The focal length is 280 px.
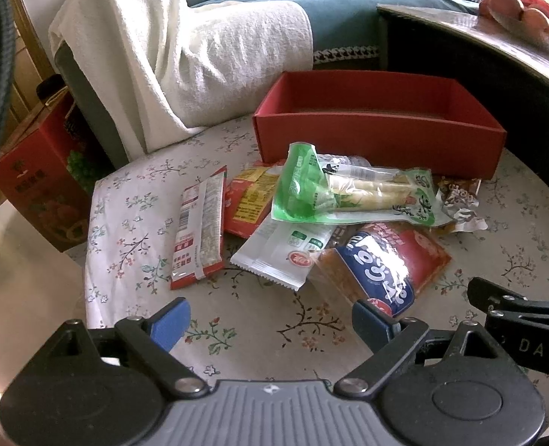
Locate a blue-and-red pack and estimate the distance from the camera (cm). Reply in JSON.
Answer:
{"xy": [381, 269], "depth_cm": 17.8}

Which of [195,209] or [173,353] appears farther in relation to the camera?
[195,209]

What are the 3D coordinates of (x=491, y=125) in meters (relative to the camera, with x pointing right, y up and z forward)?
(0.246, 0.114, 0.233)

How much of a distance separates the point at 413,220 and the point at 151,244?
0.830 feet

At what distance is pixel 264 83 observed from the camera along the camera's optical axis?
1.276 ft

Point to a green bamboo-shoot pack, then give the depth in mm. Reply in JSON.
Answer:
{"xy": [351, 190], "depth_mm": 213}

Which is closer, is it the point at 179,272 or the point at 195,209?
the point at 179,272

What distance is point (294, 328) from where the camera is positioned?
0.655 ft

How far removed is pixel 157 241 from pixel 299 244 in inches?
6.10

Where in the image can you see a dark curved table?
[494, 51]

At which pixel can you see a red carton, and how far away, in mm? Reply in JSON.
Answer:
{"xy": [43, 187], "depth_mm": 355}

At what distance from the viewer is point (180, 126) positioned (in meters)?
0.36

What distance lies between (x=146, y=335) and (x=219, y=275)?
0.517 feet

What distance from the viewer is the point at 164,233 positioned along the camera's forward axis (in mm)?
277

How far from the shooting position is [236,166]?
335 mm

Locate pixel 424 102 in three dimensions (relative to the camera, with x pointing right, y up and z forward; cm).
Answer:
(23.4, 19.0, 36.5)

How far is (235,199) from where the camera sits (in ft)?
0.88

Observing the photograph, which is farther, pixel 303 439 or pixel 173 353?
pixel 173 353

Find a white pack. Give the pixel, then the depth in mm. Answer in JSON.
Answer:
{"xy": [280, 251], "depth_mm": 204}

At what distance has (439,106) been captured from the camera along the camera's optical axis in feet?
1.18

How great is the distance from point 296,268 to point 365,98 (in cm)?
32.5

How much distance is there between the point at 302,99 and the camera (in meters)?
0.41

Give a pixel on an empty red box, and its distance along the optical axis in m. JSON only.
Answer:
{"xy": [378, 141], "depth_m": 0.265}
